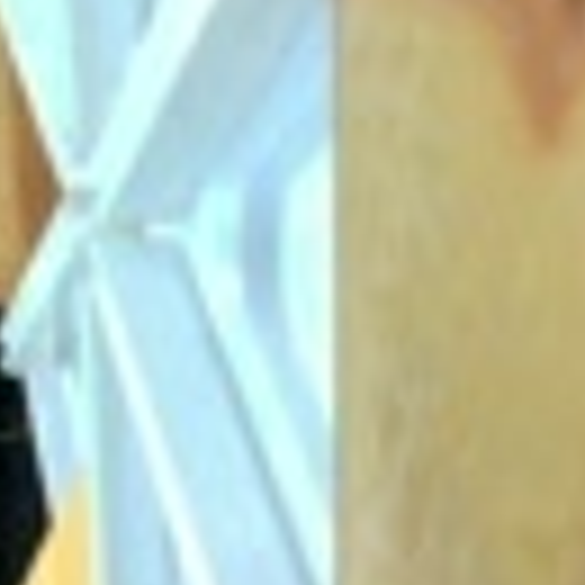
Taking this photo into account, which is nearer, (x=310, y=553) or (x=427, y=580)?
(x=427, y=580)

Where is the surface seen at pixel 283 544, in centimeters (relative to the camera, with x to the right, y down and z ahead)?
(-0.1, 2.8, 15.1)

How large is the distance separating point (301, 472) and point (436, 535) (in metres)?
0.067

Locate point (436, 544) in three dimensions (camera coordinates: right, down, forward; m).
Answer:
(0.010, 0.017, 0.090)

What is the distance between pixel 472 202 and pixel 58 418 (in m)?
0.237

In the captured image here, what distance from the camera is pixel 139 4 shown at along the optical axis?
0.591 feet

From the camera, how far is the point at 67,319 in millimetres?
236

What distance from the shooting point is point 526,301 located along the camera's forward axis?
0.069 meters

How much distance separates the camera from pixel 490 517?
0.077 metres

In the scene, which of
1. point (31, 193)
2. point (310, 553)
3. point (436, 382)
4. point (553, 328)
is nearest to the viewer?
point (553, 328)

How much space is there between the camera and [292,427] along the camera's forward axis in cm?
16.0

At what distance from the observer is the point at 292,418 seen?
0.161 metres

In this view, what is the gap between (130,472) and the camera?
0.197 meters

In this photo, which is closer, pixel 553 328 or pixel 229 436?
pixel 553 328

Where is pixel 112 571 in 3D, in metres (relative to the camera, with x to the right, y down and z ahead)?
(-0.027, 0.041, 0.201)

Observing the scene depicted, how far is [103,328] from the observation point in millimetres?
190

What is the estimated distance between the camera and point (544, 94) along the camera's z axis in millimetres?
65

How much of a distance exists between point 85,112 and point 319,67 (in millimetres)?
52

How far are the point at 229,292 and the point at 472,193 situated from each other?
0.097 metres

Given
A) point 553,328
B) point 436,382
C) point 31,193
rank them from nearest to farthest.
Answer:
point 553,328
point 436,382
point 31,193

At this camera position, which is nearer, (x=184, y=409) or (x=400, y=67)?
(x=400, y=67)

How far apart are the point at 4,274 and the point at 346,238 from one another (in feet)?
0.593
